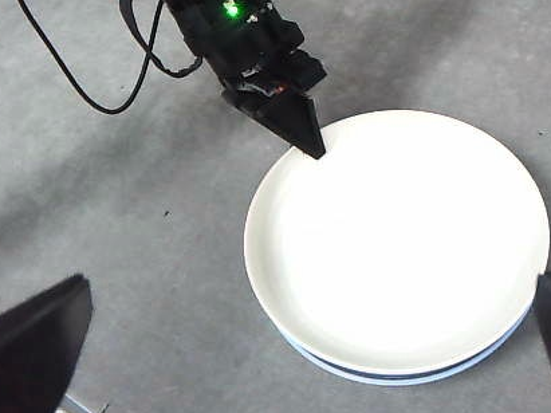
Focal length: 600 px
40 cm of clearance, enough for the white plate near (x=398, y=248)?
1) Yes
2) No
1) Yes
